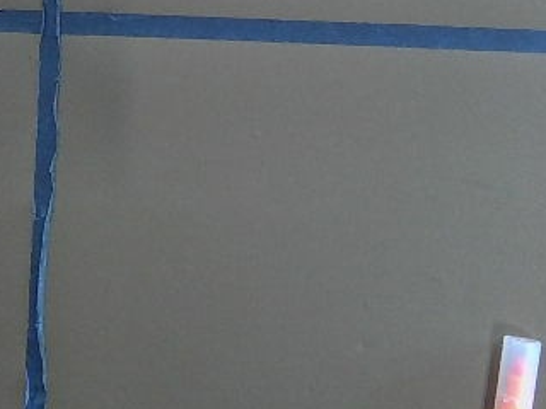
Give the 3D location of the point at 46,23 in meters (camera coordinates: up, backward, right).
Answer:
(0.079, -0.344, -0.099)

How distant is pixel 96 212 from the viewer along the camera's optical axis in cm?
34.5

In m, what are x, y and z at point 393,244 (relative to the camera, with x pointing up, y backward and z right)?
(-0.017, -0.347, 0.052)

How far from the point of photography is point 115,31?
344 millimetres

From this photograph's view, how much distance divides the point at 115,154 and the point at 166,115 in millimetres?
28

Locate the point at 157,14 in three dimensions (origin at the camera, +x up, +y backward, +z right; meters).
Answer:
(0.083, -0.344, -0.050)

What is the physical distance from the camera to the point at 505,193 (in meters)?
0.35

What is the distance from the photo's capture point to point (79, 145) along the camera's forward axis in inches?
13.56

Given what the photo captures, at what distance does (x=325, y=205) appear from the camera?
1.136 ft

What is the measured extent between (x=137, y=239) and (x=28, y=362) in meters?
0.07

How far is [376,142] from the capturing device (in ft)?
1.14

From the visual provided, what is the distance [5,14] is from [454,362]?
248mm

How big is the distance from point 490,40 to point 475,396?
0.511ft

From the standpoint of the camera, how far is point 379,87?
34.6 centimetres

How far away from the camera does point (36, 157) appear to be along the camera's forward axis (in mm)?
344

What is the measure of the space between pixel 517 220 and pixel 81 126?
195 mm

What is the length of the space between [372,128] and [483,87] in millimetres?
52

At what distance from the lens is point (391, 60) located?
346 mm
